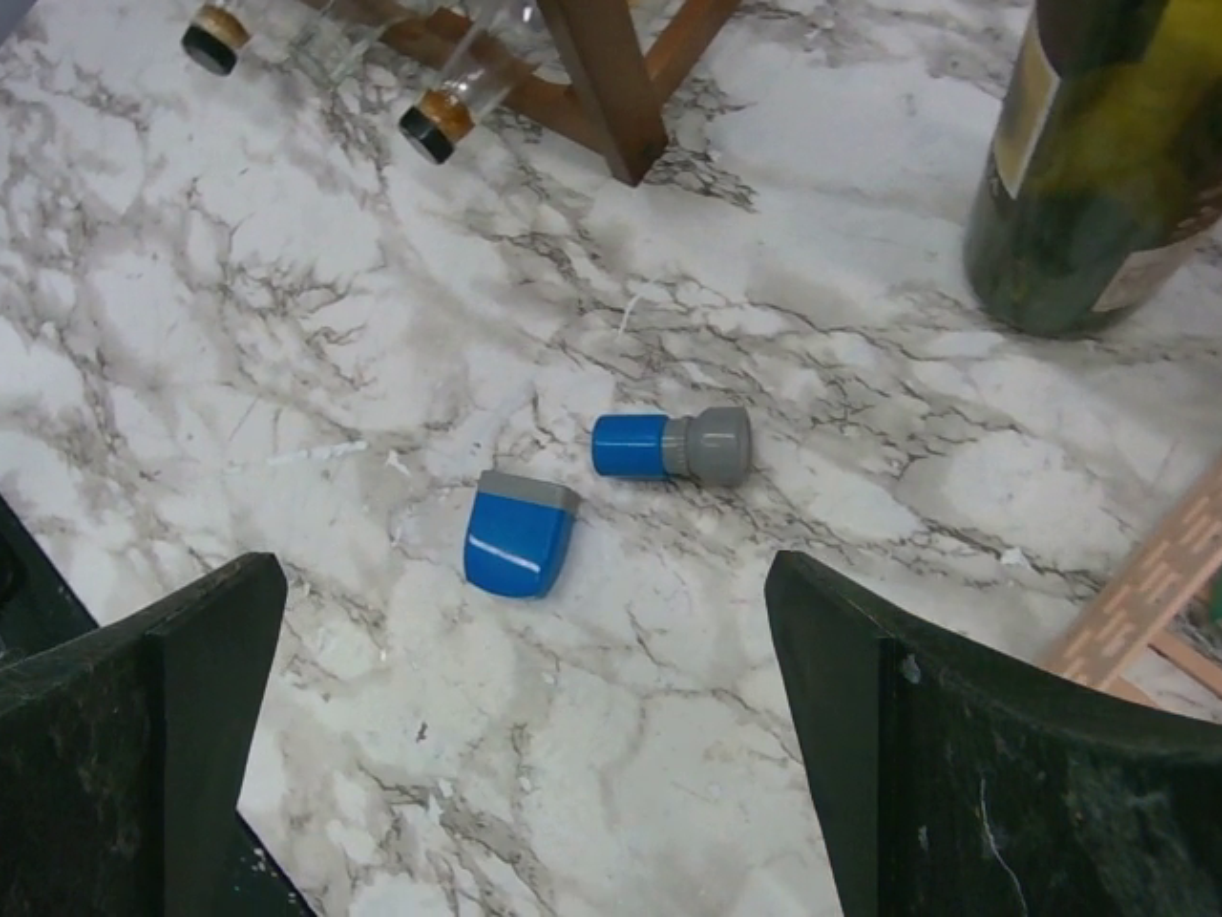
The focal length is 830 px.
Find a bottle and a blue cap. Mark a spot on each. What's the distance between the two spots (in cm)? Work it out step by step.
Bottle: pixel (503, 48), depth ≈ 39.0 cm
Blue cap: pixel (520, 524), depth ≈ 36.0 cm
Offset across the image ≈ 22.2 cm
Depth offset = 39.0 - 36.0 = 3.0 cm
Total distance = sqrt(offset across the image^2 + depth offset^2) = sqrt(22.2^2 + 3.0^2) = 22.4 cm
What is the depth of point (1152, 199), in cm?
23.2
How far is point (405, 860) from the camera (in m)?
0.364
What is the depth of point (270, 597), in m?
0.143
